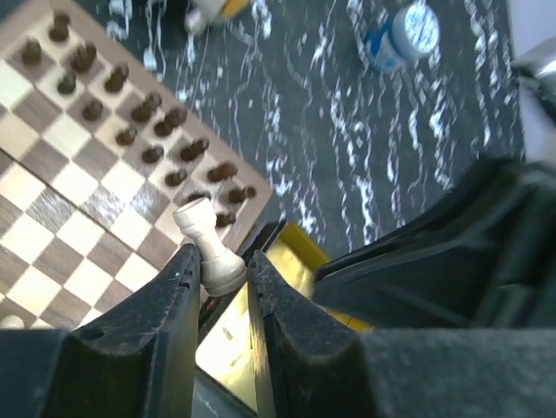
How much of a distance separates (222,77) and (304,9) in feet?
0.537

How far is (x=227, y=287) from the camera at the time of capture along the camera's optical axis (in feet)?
0.448

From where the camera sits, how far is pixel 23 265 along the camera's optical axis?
1.036 ft

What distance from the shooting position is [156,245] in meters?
0.379

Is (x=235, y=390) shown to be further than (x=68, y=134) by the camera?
Yes

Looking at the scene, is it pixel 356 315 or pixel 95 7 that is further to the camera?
pixel 95 7

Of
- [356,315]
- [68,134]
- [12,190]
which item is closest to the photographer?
[356,315]

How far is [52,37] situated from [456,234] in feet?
1.131

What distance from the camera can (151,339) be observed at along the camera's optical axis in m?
0.070

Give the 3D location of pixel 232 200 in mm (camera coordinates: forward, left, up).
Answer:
(425, 47, 9)

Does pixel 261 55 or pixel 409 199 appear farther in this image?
pixel 409 199

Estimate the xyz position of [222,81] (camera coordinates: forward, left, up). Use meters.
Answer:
(0.464, 0.062, 0.141)

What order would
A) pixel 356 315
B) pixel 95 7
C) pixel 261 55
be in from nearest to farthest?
pixel 356 315 → pixel 95 7 → pixel 261 55

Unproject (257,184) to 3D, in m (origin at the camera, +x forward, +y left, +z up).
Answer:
(0.447, 0.023, 0.026)

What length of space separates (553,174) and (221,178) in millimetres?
272

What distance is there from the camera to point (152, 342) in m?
0.069

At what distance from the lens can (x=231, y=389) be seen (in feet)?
1.406

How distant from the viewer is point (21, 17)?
0.330 metres

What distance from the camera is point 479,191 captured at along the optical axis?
0.730 ft

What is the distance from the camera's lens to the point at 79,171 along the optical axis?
0.346 m

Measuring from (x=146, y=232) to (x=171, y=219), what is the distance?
2.7 centimetres

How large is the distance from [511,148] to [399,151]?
282 millimetres

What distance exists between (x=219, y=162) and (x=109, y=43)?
15.0 cm
